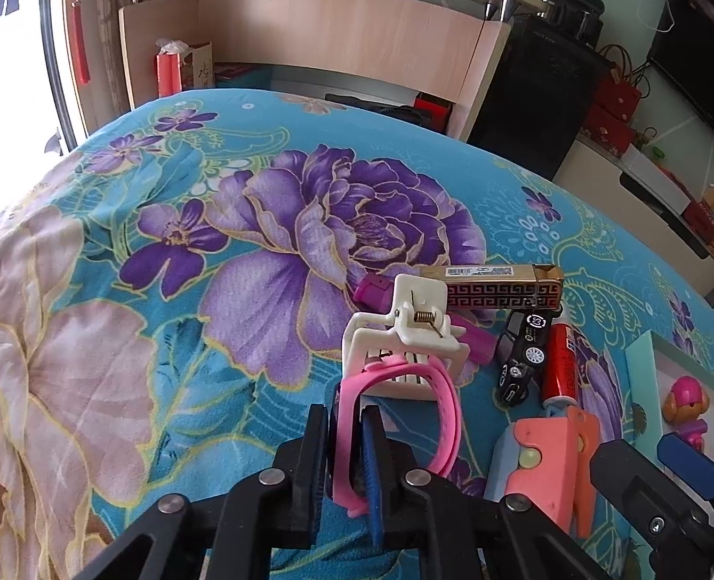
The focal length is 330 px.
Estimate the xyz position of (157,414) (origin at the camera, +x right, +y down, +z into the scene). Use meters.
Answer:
(-0.086, 0.051, 0.114)

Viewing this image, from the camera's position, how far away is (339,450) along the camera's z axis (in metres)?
0.098

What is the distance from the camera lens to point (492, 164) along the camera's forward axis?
30.4 centimetres

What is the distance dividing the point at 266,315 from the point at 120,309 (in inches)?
3.22

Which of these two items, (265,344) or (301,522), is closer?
(301,522)

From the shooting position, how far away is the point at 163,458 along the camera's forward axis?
0.338 feet

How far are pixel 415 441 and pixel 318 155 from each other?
0.741ft

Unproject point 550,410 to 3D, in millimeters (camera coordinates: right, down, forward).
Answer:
(105, 61, 145)

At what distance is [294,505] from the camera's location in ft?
0.213

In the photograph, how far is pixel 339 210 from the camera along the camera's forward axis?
21.5 centimetres

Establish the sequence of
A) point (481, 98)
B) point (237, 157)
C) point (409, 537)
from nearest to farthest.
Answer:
point (409, 537) < point (237, 157) < point (481, 98)

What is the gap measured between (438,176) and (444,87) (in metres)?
1.137

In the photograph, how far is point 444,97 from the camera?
113.7 centimetres

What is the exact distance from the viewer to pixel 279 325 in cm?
15.4

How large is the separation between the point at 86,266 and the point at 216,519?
171 millimetres

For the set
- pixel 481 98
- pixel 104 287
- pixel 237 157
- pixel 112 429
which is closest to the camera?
pixel 112 429

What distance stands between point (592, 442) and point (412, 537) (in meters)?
0.133

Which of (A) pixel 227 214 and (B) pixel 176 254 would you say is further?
(A) pixel 227 214

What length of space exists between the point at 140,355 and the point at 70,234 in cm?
11.2

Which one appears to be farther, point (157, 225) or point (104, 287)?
point (157, 225)

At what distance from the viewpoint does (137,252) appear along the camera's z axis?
161mm

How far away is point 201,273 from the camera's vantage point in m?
0.163

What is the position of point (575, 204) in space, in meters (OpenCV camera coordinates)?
(0.246, -0.103, 0.302)
